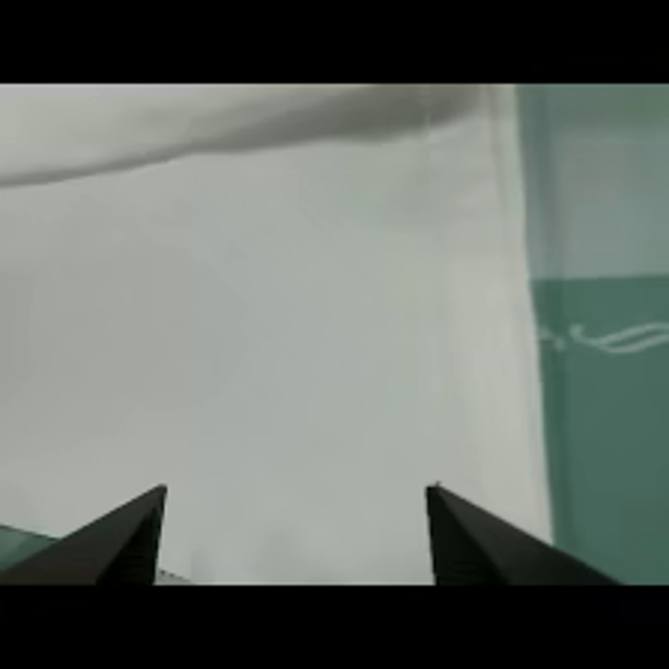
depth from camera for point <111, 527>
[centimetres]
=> From the viewpoint of this photo, point <111, 527> is 16.1 centimetres away.
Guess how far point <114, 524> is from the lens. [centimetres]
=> Point <114, 524> appears at a camera distance of 16.3 centimetres.
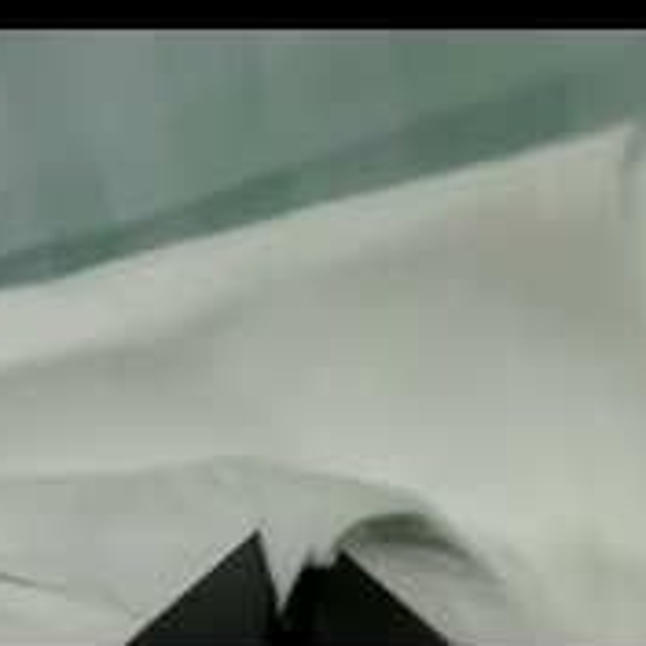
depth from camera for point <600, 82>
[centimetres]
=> From the viewpoint of this photo, point <600, 82> is 19.1 centimetres away.
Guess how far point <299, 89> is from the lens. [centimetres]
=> Point <299, 89> appears at a camera distance of 23.9 centimetres.
